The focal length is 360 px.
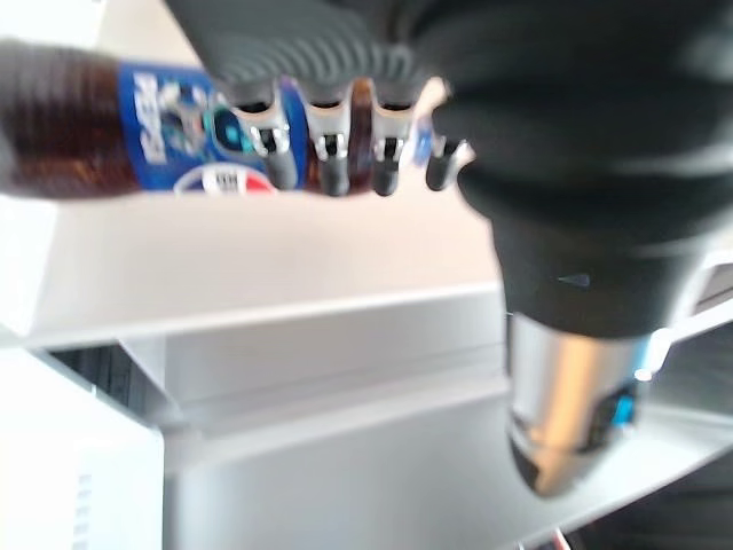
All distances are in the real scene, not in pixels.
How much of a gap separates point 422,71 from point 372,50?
0.01 metres

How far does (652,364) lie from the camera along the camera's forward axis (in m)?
0.10

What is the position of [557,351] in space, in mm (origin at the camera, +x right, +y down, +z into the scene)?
(47, 15, 93)

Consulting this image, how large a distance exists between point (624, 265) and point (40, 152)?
0.615 ft

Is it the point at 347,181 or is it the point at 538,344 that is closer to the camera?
the point at 538,344

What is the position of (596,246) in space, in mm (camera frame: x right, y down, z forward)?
(40, -9, 64)

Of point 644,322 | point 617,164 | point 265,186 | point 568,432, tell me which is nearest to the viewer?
point 617,164

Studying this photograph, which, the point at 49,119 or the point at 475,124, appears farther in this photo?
the point at 49,119

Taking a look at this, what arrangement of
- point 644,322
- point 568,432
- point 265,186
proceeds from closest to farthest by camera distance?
point 644,322, point 568,432, point 265,186

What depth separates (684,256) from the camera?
66 millimetres

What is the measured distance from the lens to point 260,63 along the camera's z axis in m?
0.07

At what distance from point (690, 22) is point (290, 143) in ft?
0.41

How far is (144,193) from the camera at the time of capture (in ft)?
0.52

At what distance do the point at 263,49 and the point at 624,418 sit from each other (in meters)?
0.14

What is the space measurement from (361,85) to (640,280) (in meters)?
0.13

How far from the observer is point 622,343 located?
8.4 cm

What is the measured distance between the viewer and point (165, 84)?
0.14m

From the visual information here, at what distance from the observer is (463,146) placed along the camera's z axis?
0.16 meters

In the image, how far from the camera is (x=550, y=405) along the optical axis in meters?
0.11

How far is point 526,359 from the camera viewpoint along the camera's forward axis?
10.3cm

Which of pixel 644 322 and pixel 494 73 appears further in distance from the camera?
pixel 644 322

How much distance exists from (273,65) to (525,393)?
0.11 m

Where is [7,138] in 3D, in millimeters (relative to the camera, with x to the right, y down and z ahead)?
(-130, -56, 124)
